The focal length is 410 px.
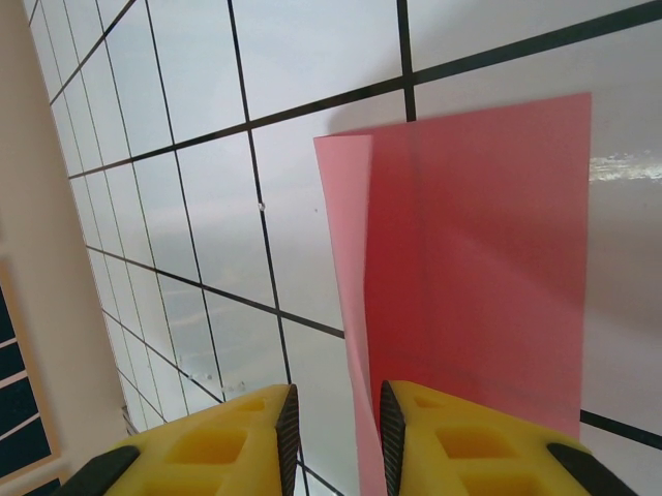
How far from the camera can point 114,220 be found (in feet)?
1.463

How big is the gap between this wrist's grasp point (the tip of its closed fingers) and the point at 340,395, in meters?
0.113

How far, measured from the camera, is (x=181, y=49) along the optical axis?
0.780 ft

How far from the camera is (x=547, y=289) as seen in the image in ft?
0.371

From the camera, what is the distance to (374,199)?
0.153 metres

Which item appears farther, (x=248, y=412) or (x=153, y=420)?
(x=153, y=420)

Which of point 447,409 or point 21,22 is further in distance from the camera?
point 21,22

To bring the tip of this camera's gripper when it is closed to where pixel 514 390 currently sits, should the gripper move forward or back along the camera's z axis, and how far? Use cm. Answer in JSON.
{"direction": "forward", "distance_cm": 3.5}

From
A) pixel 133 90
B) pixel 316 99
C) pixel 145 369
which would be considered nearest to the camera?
pixel 316 99

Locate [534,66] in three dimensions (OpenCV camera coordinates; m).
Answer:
(0.051, -0.047, 0.102)

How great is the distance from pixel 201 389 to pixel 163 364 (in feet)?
0.323

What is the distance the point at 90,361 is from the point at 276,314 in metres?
0.568

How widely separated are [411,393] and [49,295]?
2.251 feet

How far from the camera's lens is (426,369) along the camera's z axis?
154 millimetres

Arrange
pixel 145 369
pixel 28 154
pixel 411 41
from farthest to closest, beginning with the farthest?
pixel 28 154 → pixel 145 369 → pixel 411 41

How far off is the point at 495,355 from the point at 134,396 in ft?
1.990

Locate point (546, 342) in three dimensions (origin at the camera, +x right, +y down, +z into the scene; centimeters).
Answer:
(6.2, 2.6, 11.7)

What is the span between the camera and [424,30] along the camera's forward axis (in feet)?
0.399

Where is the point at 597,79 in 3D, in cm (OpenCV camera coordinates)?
(6.1, -4.0, 9.3)

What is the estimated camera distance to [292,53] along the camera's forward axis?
0.551 ft

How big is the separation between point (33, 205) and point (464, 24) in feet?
2.186

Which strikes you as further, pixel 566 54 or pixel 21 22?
pixel 21 22

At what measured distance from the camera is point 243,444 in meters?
0.065

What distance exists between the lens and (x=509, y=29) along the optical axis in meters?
0.104

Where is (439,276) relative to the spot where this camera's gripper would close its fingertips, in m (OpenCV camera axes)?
(0.035, -0.026, 0.047)

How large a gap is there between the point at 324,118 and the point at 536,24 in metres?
0.083

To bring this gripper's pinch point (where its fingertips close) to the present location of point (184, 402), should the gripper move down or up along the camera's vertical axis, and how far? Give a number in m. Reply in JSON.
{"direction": "down", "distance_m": 0.116}
